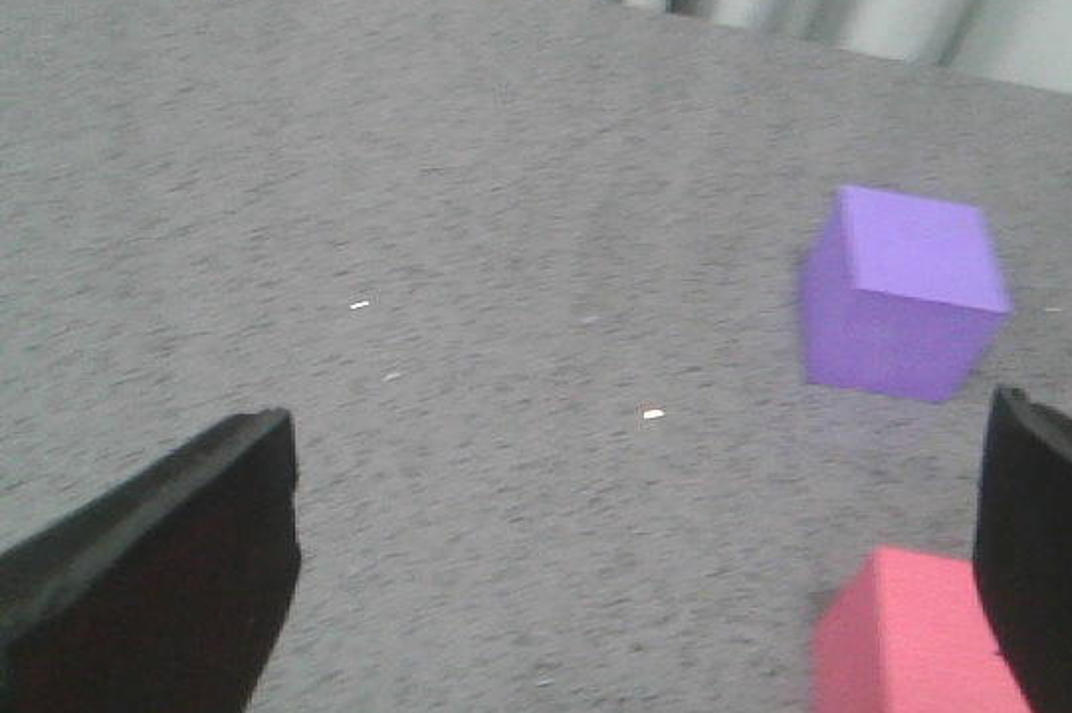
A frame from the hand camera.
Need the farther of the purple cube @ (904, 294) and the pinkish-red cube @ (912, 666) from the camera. purple cube
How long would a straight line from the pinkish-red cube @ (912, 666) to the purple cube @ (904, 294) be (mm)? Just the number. 142
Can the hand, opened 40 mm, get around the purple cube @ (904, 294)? No.
